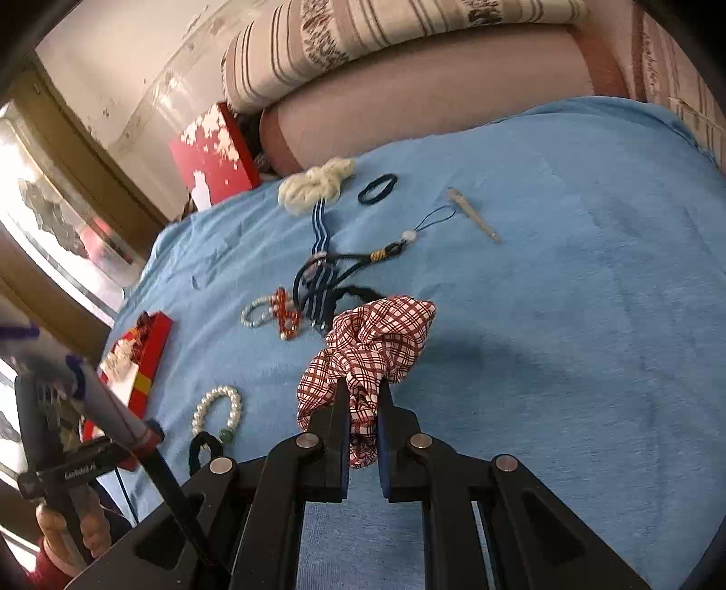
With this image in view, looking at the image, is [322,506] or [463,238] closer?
[322,506]

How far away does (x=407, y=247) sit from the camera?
0.235 metres

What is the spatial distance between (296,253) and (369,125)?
0.303m

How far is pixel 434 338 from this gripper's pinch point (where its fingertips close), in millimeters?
70

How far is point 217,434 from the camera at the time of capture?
21.0 centimetres

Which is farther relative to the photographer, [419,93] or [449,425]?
[419,93]

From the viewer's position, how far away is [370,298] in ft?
0.694

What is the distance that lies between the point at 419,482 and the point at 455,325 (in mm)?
128

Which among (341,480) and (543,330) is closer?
(341,480)

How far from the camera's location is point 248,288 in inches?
12.27

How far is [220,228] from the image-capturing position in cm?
51.2

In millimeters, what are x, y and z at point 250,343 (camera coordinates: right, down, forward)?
(-106, 31, 259)

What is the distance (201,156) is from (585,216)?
0.718m

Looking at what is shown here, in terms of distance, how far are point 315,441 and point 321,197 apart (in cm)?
33.5

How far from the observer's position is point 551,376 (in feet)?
0.412

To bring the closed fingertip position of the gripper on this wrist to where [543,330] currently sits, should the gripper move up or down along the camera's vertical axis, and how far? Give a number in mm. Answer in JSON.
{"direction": "up", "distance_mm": 26}

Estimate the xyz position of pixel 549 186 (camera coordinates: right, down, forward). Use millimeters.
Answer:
(180, -120, 197)

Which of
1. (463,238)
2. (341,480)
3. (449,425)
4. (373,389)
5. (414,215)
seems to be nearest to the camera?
(341,480)

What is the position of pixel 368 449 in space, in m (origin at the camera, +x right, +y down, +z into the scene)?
(0.004, 0.059, 0.110)

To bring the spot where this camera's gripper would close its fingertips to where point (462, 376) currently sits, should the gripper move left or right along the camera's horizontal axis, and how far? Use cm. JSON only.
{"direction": "right", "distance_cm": 6.0}

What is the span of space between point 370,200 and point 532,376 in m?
0.245

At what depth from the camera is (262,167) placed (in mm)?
555

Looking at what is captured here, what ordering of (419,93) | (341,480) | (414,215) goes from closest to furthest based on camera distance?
1. (341,480)
2. (414,215)
3. (419,93)

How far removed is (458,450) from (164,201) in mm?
1432

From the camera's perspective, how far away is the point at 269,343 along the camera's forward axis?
247 millimetres

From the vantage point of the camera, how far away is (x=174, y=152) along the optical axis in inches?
20.14

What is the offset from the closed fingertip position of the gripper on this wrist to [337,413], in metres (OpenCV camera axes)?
(-0.008, -0.003, -0.042)
